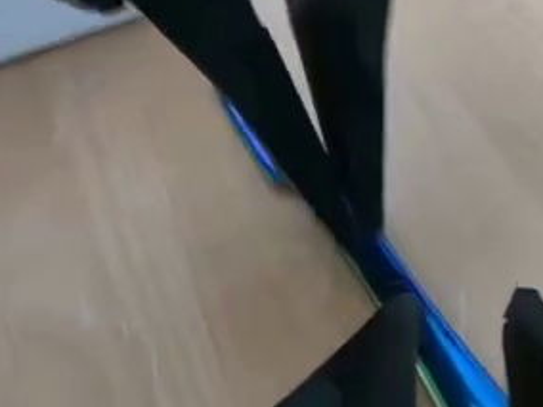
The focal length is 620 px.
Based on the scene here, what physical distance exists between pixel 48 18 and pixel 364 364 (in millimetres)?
206

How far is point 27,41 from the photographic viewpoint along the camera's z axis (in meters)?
0.243

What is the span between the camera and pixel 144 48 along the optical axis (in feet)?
0.794

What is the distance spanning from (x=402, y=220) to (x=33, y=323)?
100 mm

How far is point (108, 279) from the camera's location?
0.179 m

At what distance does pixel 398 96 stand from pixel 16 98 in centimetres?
13.3

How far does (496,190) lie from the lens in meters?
0.169

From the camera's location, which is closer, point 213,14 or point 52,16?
point 213,14

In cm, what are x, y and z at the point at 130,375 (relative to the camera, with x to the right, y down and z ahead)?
(-3.3, 4.1, 15.9)

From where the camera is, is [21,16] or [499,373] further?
[21,16]

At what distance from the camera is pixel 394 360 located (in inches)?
2.94

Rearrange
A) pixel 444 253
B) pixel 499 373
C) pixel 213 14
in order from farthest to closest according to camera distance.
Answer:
1. pixel 444 253
2. pixel 499 373
3. pixel 213 14

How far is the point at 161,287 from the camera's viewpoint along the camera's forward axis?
17.4 centimetres

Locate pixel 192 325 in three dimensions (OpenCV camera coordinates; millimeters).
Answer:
(-19, 31, 164)

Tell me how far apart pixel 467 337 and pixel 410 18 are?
0.130 m

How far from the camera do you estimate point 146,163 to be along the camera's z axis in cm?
20.4

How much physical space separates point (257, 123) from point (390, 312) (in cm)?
5.2

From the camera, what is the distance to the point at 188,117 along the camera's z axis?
0.214 metres

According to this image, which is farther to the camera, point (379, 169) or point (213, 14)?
point (379, 169)

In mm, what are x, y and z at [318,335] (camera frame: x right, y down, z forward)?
(12, 33, 154)

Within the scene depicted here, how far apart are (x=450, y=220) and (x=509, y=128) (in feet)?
0.132

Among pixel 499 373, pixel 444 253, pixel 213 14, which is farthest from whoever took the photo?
pixel 444 253

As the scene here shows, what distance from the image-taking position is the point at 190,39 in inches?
4.54
